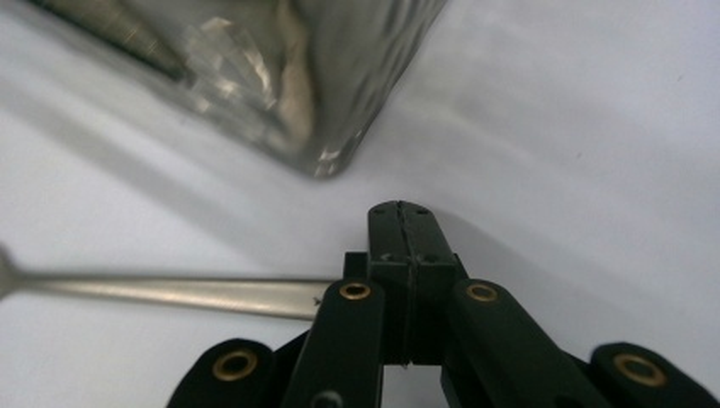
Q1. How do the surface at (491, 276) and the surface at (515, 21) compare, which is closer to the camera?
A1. The surface at (491, 276).

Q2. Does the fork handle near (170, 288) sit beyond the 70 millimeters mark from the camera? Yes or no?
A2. Yes.

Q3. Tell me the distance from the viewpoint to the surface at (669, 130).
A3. 120 millimeters.

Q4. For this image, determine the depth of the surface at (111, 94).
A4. 128 millimeters.

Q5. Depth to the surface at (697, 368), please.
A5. 102 millimeters.

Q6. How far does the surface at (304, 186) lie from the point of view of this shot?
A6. 118 millimeters.

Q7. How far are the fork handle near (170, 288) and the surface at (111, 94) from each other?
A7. 73 millimeters.

